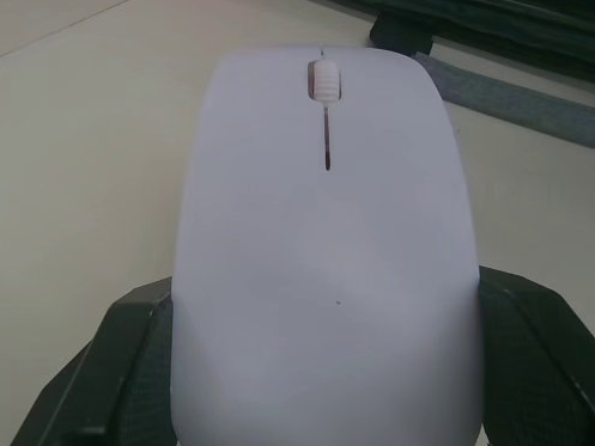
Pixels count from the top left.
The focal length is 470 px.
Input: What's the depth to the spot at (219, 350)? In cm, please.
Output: 8.0
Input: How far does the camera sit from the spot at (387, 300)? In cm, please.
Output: 8.2
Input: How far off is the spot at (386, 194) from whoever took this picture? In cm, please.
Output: 9.2
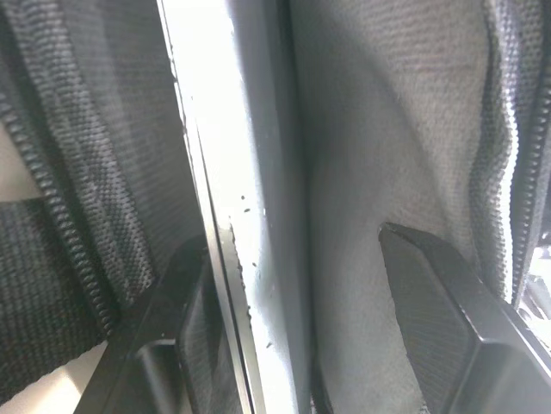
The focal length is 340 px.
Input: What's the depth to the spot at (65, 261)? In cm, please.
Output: 7.1
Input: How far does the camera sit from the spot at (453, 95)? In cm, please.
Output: 7.0
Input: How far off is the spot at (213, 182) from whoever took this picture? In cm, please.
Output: 6.8
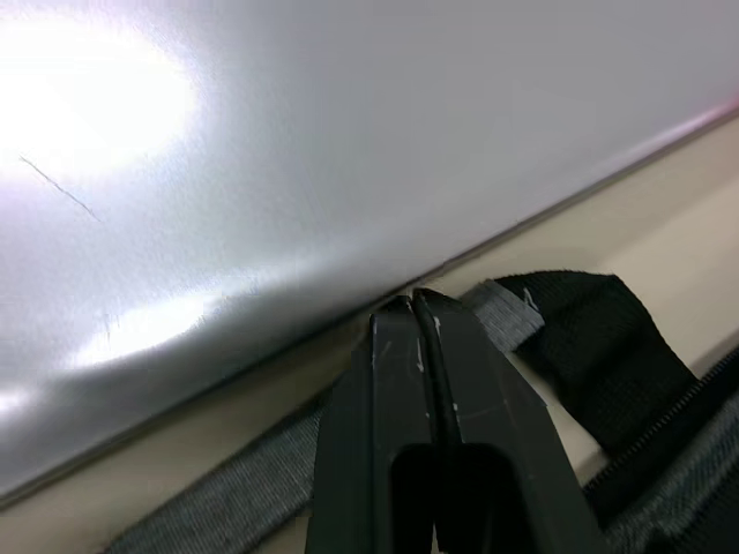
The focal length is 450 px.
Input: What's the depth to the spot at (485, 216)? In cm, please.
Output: 10.5
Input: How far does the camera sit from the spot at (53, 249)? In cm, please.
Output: 7.8
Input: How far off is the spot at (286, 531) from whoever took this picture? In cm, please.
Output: 8.6
